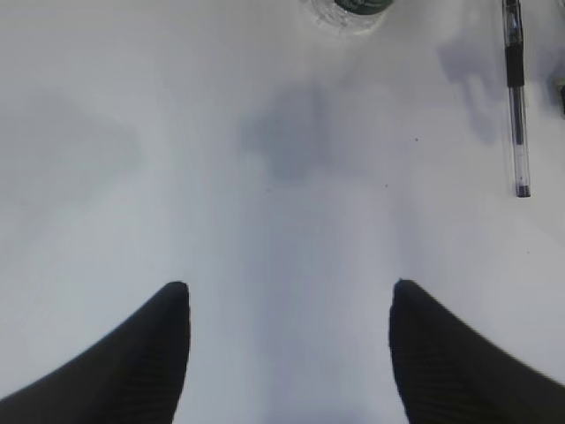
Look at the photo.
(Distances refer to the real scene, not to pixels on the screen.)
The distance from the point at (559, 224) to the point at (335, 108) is 19.9 cm.
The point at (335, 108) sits 30.0 cm from the camera.
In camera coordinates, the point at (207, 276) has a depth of 28.2 cm.
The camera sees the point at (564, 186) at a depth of 34.0 cm.
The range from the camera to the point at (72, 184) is 26.5 cm.
